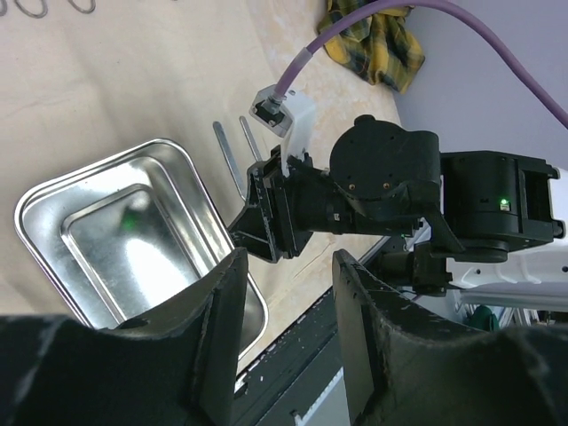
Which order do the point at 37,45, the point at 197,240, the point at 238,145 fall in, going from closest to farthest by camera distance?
the point at 37,45 → the point at 197,240 → the point at 238,145

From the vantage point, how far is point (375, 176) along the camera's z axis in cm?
22.4

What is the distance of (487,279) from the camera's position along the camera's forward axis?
1.577 feet

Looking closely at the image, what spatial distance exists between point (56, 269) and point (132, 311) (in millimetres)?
79

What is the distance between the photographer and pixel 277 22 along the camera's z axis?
528mm

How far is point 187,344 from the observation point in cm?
7.1

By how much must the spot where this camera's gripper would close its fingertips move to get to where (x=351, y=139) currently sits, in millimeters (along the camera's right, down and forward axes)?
(42, -69, 87)

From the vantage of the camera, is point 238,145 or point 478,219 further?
point 238,145

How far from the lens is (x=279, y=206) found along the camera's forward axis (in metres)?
0.310

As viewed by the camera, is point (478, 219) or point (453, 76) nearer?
point (478, 219)

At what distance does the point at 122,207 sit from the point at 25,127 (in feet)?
0.336

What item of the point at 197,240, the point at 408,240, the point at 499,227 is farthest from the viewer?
the point at 408,240

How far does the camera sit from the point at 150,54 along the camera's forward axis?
14.85 inches

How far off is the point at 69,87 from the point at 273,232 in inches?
9.17

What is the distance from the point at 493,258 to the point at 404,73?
58.7 cm

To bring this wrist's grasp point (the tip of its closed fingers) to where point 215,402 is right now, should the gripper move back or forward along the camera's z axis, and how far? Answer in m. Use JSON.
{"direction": "back", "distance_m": 0.053}

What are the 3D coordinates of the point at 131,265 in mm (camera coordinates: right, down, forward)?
(-155, 52, 341)

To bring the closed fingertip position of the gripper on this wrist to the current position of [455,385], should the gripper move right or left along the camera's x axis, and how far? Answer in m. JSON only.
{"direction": "right", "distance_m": 0.023}

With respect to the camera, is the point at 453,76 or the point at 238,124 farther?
the point at 453,76

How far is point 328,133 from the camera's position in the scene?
589mm

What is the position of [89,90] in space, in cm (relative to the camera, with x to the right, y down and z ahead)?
(-19.2, -11.8, 33.0)

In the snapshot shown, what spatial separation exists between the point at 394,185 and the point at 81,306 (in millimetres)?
285

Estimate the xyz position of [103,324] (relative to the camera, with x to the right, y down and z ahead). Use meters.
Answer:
(-0.171, 0.102, 0.318)

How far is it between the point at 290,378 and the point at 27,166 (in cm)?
39.1

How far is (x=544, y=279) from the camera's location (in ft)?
1.390

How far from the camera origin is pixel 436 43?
0.729 m

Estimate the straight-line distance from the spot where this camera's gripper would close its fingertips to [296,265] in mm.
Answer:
354
